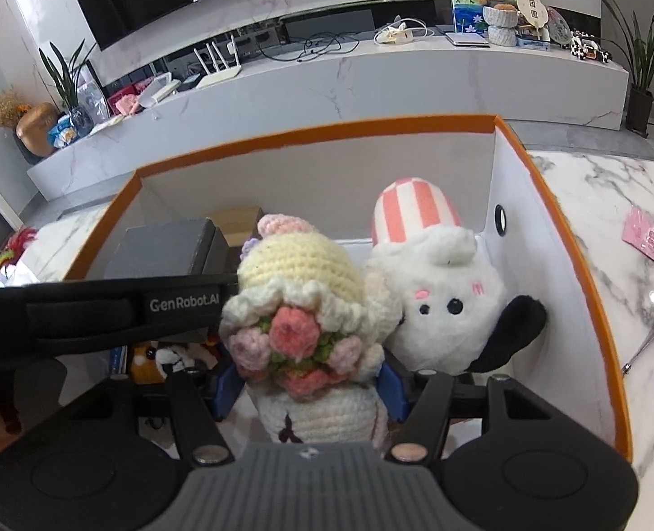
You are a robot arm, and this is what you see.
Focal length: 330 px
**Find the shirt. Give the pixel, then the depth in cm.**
I don't see any shirt in this image.

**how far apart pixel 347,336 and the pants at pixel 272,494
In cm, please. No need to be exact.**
I don't see the pants anywhere in the frame.

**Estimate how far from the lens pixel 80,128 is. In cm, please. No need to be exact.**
Close to 138cm.

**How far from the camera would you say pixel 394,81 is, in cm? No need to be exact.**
It's roughly 111cm from the lens.

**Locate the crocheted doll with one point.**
303,324

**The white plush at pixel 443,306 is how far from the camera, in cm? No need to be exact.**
The depth is 14cm.

